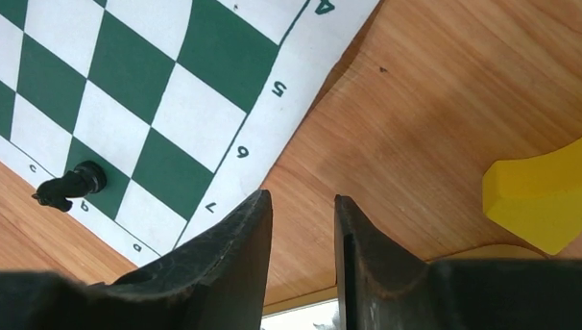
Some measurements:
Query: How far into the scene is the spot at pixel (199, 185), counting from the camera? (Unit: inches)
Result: 7.8 in.
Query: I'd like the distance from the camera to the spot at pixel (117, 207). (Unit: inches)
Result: 9.0 in.
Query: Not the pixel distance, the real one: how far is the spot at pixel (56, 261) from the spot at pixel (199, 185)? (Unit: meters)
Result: 0.152 m.
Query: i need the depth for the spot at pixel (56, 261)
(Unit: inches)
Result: 11.2 in.
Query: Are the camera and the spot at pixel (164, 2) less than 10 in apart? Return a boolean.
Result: True
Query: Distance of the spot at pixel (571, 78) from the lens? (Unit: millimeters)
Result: 118 mm.
